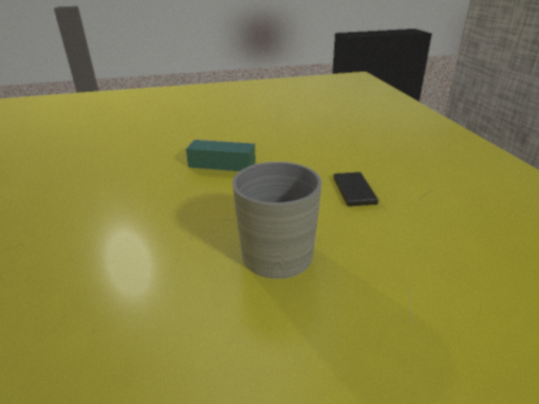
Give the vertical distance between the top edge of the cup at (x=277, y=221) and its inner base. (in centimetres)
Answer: 6.2
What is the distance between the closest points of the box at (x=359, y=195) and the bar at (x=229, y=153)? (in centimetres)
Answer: 8.8
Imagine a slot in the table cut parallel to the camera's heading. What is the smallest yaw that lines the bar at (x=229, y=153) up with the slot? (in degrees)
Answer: 78
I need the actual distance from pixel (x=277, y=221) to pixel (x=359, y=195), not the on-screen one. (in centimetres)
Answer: 14.0
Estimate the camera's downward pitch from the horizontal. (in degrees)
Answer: 32
